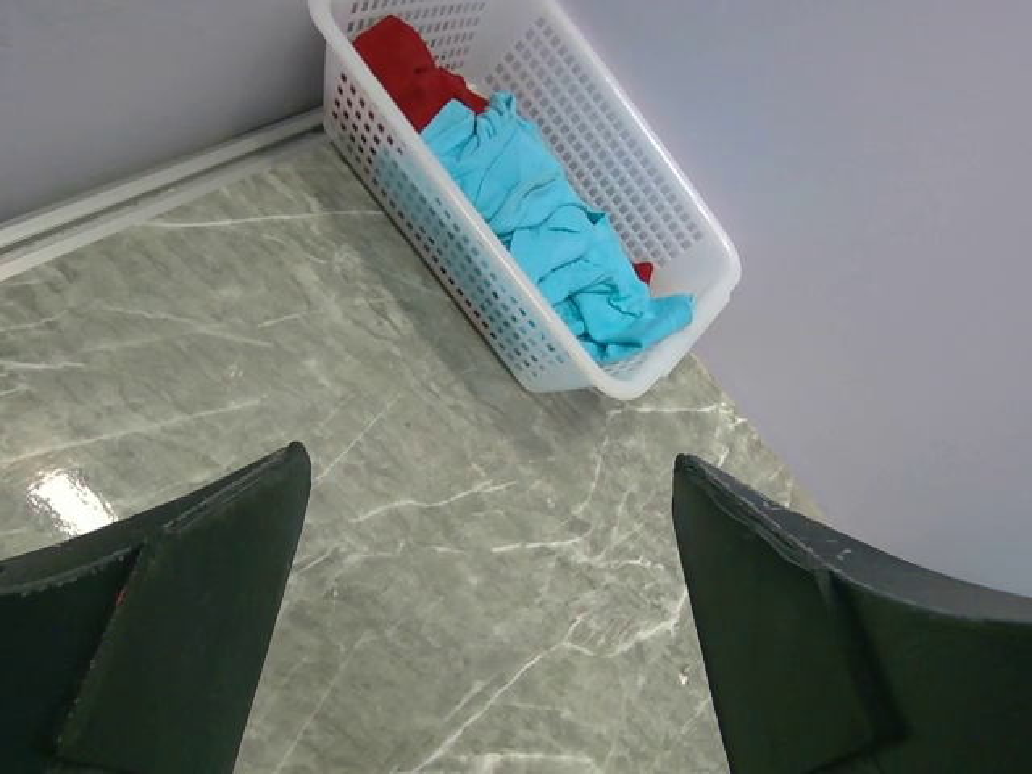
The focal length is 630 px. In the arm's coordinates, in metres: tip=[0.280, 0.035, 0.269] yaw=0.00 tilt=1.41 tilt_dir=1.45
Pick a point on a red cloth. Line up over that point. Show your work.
Red cloth: pixel (392, 47)
Spot straight below the gripper: (220, 605)
Gap right in the image ~ 0.014 m
Gap up in the image ~ 0.381 m
Image right, in the arm's axes = (cos(yaw), sin(yaw)) = (cos(0.00), sin(0.00)) = (1.000, 0.000)
Image up, in the arm's axes = (-sin(yaw), cos(yaw)) = (0.000, 1.000)
Move = gap right * image right + gap up * image up = 0.014 * (1.000, 0.000) + 0.381 * (0.000, 1.000) = (0.014, 0.381) m
New position = tip + move = (0.280, 0.035) + (0.014, 0.381) = (0.294, 0.416) m
Distance to move = sqrt(0.014**2 + 0.381**2) = 0.381 m
Lined up to begin with (within 0.02 m)? 0.381 >= 0.02, so no
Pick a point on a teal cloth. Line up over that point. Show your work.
Teal cloth: pixel (495, 153)
Spot straight below the gripper: (220, 605)
Gap right in the image ~ 0.108 m
Gap up in the image ~ 0.334 m
Image right, in the arm's axes = (cos(yaw), sin(yaw)) = (cos(0.00), sin(0.00)) = (1.000, 0.000)
Image up, in the arm's axes = (-sin(yaw), cos(yaw)) = (0.000, 1.000)
Move = gap right * image right + gap up * image up = 0.108 * (1.000, 0.000) + 0.334 * (0.000, 1.000) = (0.108, 0.334) m
New position = tip + move = (0.280, 0.035) + (0.108, 0.334) = (0.388, 0.369) m
Distance to move = sqrt(0.108**2 + 0.334**2) = 0.351 m
Lined up to begin with (within 0.02 m)? 0.351 >= 0.02, so no
